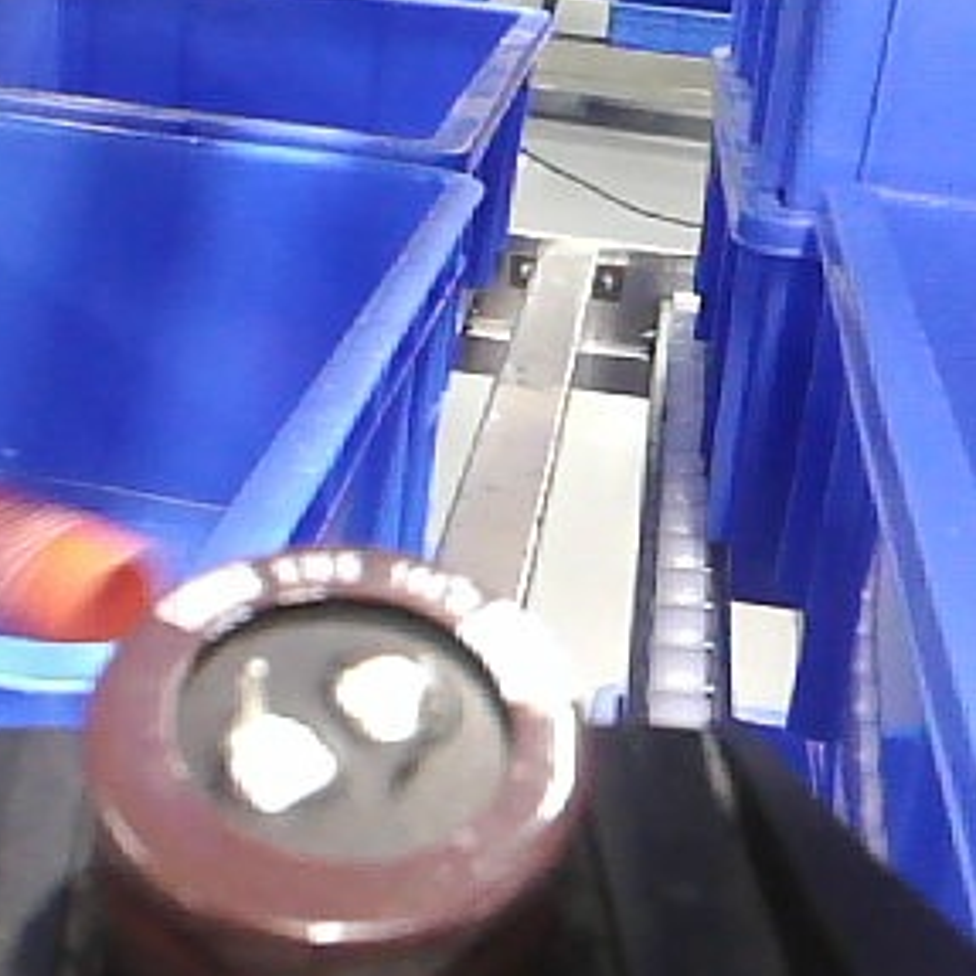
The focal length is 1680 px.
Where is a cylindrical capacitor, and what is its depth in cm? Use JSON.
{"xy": [331, 743], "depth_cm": 9.6}
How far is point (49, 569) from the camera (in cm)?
57.9
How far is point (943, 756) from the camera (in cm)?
29.3
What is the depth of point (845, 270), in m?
0.53
